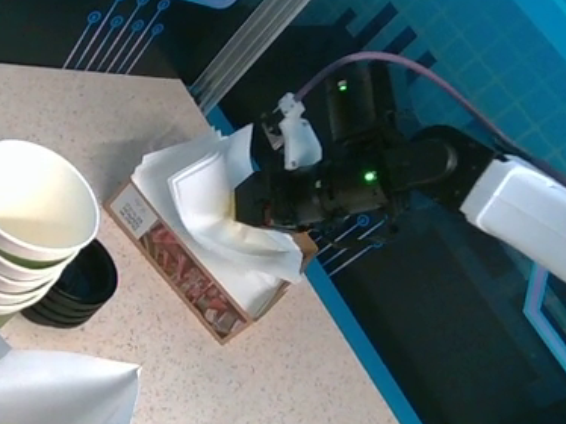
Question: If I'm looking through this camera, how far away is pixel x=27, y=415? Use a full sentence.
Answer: From the viewpoint of this photo, pixel x=27, y=415 is 22 centimetres away.

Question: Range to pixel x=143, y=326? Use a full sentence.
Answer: Looking through the camera, pixel x=143, y=326 is about 59 centimetres away.

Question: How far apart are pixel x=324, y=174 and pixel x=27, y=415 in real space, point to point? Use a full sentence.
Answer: The 3D distance between pixel x=324, y=174 and pixel x=27, y=415 comes to 38 centimetres.

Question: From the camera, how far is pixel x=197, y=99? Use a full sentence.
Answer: The range from the camera to pixel x=197, y=99 is 98 centimetres.

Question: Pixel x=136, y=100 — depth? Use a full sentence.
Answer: From the viewpoint of this photo, pixel x=136, y=100 is 83 centimetres away.

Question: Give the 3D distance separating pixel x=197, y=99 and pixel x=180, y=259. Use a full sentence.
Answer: Pixel x=180, y=259 lies at a distance from pixel x=197, y=99 of about 42 centimetres.

